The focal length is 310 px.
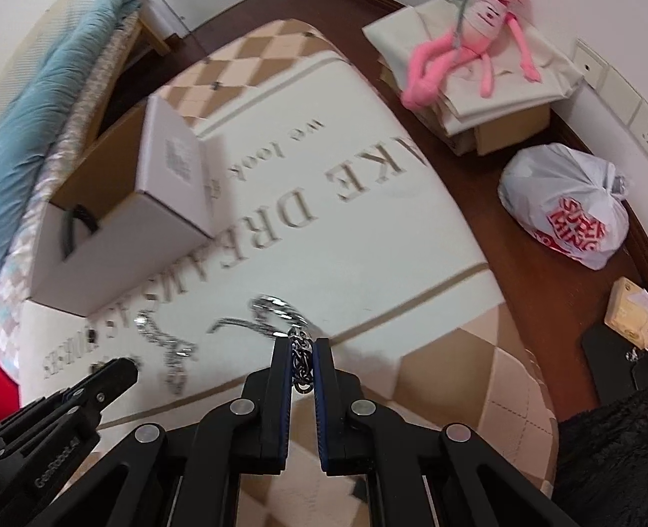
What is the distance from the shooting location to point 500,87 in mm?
459

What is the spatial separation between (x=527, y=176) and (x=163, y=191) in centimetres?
60.8

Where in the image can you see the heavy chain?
(279, 313)

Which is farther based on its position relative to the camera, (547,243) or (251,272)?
(547,243)

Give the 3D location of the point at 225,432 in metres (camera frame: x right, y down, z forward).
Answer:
(-0.023, 0.040, 0.063)

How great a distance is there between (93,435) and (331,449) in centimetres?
10.9

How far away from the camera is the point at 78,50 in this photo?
59.2 centimetres

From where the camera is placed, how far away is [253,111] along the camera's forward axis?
252mm

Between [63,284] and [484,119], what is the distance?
64.3 centimetres

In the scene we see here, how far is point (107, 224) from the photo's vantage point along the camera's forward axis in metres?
0.15

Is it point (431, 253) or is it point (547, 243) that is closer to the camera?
point (431, 253)

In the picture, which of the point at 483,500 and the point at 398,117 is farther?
the point at 398,117

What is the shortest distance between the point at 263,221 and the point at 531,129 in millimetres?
645

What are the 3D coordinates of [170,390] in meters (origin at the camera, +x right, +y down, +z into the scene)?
(-0.105, 0.088, 0.182)

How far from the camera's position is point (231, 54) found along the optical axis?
314mm

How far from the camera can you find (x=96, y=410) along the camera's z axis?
0.358ft

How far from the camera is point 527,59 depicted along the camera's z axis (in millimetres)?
419

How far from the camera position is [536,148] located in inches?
19.37
